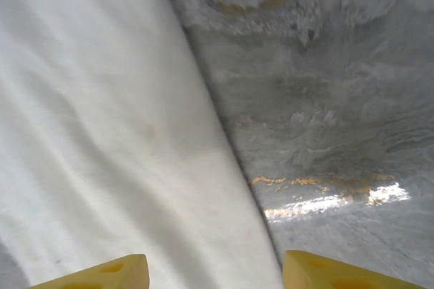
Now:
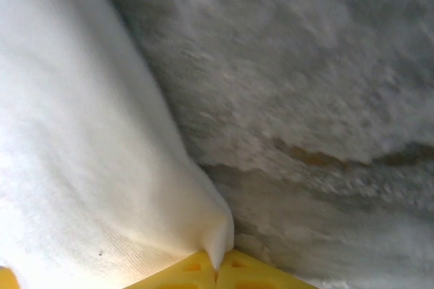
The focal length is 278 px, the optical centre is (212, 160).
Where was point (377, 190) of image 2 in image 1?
[263, 26]
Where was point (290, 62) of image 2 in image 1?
out of view
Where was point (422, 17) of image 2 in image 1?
out of view
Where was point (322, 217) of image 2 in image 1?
[234, 57]
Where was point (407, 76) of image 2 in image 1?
out of view
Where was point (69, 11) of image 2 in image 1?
out of view
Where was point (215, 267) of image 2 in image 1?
moved
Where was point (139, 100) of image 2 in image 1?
out of view
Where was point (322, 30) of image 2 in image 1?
out of view
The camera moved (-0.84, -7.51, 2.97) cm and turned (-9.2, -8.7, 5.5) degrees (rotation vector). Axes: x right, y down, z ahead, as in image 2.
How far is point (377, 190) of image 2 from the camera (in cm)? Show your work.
In image 1: (263, 26)
Lens distortion: small
With the camera's turn undone = (263, 26) rotated by (9.2, 8.7, -5.5) degrees = (298, -48)
Disparity in y = -48 − 190 = -238 px
Pixels from centre = -48 − 160 = -208 px
Depth = (focal length × move down − pixels from centre × move ahead) ÷ disparity = (278 × (-7.51) − (-208) × 2.97) ÷ (-238) = (-2087.78 − (-617.76)) ÷ (-238) = -1470.02 ÷ (-238) = 6.2 cm
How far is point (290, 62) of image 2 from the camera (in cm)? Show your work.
In image 1: out of view, so can't triangulate
Depth ≈ 5.5 cm
